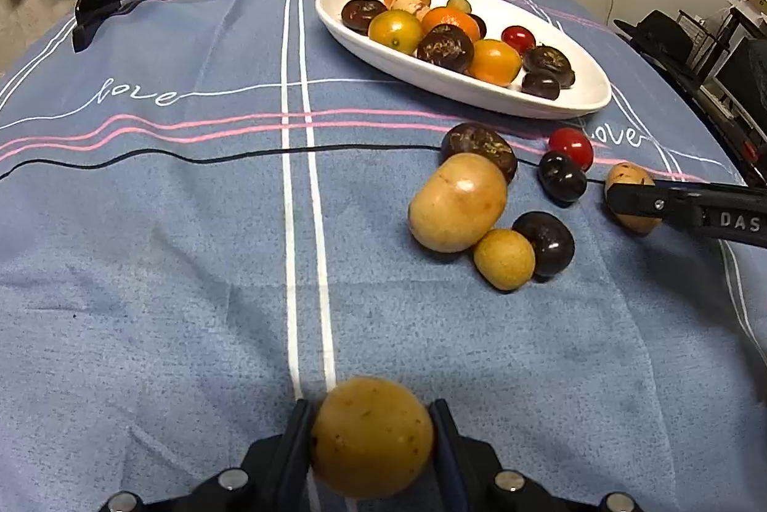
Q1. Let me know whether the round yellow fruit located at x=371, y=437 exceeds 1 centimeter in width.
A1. Yes

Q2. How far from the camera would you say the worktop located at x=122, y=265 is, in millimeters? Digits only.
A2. 137

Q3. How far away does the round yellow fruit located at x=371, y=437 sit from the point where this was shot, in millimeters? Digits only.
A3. 96

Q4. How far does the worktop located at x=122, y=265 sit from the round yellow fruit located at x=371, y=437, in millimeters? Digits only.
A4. 125

